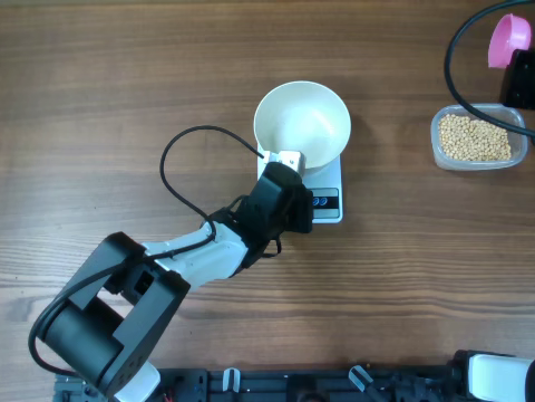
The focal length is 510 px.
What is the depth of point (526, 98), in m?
0.59
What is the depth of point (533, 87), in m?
0.56
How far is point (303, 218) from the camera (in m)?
0.81
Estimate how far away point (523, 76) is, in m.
0.58
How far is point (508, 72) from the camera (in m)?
0.58
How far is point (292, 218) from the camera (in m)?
0.80
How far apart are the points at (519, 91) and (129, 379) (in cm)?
52.3
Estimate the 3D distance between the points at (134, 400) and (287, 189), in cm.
33.5
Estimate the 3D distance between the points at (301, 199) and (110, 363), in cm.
42.8
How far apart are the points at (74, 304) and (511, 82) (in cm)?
52.0
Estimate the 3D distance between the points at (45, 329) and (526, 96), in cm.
56.6
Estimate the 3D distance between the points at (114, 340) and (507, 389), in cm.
43.1
